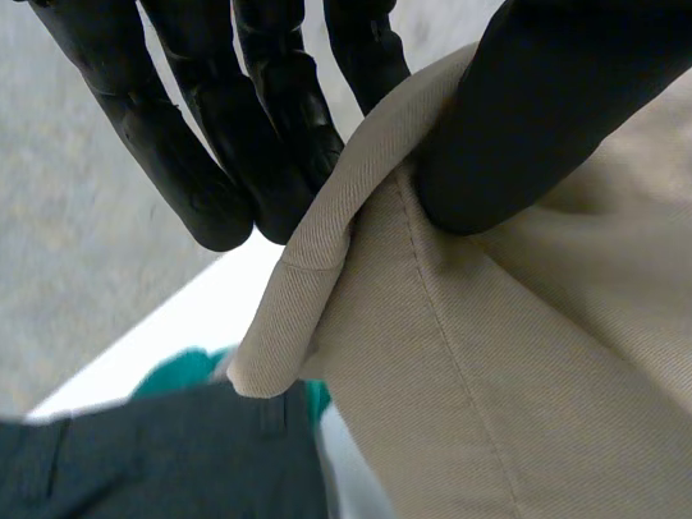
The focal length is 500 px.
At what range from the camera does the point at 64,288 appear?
0.59 meters

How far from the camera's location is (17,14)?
483mm

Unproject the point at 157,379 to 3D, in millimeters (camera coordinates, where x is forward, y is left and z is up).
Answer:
(390, 146, -93)

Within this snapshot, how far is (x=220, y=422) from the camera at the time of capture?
0.28 meters

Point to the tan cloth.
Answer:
[507, 361]

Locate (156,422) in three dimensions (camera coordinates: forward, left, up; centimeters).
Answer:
(29.2, 11.0, -9.5)

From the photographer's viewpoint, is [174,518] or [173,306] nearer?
[174,518]

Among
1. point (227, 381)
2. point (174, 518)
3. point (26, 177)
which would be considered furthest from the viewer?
point (26, 177)

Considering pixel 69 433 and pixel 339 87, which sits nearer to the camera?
pixel 69 433

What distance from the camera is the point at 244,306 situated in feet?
1.77

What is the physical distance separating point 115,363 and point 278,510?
17.40 inches

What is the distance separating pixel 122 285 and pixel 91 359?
0.10 m

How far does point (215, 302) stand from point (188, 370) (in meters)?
0.21

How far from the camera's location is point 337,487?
28.0 centimetres

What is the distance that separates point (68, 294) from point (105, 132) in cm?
19.8

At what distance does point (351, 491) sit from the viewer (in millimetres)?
275

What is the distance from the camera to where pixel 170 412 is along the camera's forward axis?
0.971 ft

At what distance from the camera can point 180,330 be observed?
57.9cm
